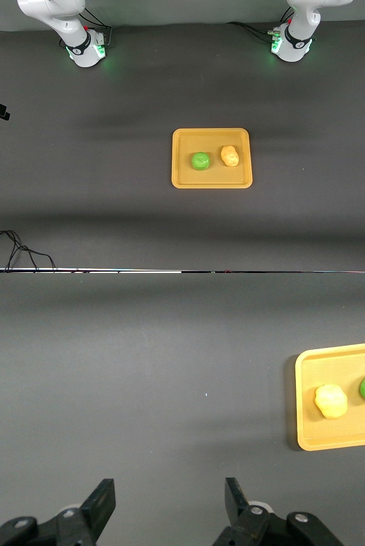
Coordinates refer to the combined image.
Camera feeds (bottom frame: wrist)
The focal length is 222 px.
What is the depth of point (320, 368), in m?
0.578
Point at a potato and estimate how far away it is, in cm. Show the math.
Pixel: (330, 401)
Opposite edges: (321, 386), (341, 415)
Size in the image = sqrt((341 - 321)**2 + (415 - 386)**2) = 35 px
Actual size ~ 8.7 cm
Distance = focal length * actual size / size in the image = 222 * 8.7 / 35 = 55.2 cm
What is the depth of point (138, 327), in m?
0.564
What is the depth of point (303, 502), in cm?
63.6
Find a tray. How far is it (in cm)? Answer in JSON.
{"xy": [327, 441], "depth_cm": 59.4}
